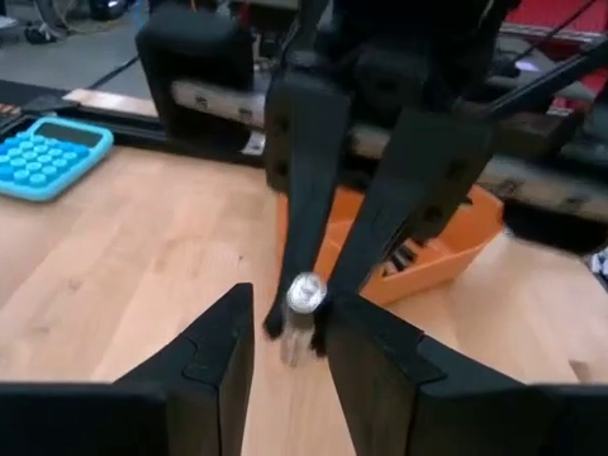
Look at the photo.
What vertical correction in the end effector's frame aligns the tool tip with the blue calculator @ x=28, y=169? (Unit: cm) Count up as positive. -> -3.1
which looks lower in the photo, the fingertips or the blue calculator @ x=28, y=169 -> the fingertips
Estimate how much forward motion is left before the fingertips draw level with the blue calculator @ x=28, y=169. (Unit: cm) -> 34.3
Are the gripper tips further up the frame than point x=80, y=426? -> yes
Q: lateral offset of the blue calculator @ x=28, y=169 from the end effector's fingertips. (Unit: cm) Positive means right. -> -25.6
